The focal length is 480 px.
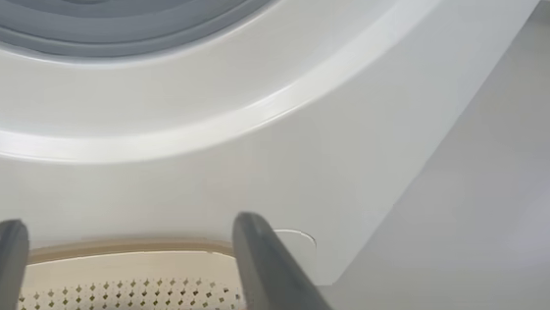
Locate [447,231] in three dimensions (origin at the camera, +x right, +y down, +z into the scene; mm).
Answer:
(239, 111, 768)

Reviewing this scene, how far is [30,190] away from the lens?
0.341 m

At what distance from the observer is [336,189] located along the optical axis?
45.4 cm

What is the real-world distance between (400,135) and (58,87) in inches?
10.77

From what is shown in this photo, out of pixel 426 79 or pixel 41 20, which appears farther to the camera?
pixel 426 79

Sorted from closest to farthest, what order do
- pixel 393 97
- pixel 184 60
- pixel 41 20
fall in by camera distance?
pixel 41 20, pixel 184 60, pixel 393 97

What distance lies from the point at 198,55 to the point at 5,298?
0.894ft

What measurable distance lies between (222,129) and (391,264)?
40.0 cm

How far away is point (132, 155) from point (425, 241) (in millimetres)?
505

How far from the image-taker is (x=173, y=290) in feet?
1.456

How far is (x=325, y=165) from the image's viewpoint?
42.6 cm

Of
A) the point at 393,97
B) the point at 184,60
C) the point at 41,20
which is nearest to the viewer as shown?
the point at 41,20

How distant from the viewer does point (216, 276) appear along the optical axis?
0.442 m

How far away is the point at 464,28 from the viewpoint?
1.210 feet

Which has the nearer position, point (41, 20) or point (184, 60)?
point (41, 20)

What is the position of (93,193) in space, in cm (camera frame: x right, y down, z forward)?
(-14.2, 3.1, 36.3)

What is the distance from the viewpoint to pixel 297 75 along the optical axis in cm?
36.8

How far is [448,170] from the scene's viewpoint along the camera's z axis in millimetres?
882

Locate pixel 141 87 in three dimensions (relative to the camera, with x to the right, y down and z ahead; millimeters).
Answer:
(-93, -48, 335)

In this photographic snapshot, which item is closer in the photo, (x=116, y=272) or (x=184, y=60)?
(x=184, y=60)

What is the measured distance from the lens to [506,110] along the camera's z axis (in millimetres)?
1096

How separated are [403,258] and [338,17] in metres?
0.436

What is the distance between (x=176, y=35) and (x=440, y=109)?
21.8 cm
